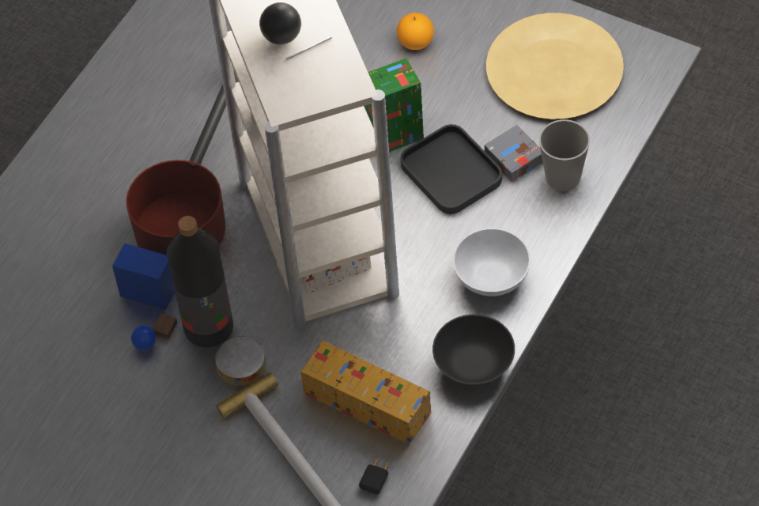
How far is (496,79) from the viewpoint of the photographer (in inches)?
162.79

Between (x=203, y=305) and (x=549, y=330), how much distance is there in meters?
1.270

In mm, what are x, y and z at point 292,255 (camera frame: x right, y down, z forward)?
(-144, 5, 3675)

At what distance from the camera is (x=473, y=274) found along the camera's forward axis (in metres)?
3.896

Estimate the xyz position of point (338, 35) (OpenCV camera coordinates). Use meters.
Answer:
(-0.065, -0.345, 3.501)

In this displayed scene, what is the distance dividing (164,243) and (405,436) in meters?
0.565

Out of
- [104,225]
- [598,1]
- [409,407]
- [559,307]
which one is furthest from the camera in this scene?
[598,1]

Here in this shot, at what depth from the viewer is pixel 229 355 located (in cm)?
378.9

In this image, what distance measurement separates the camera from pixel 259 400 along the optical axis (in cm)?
375.3

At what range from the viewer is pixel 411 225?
156.27 inches

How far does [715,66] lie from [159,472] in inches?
81.37

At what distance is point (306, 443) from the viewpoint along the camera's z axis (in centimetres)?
372.3

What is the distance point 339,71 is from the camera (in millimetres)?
3459

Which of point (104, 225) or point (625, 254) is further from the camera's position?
point (625, 254)

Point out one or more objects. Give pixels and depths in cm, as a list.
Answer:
- box (144, 276): 382.0 cm
- plate (554, 66): 415.9 cm

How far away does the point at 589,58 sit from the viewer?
4.165 meters

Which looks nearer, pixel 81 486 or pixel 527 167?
pixel 81 486

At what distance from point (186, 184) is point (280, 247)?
22.0 cm
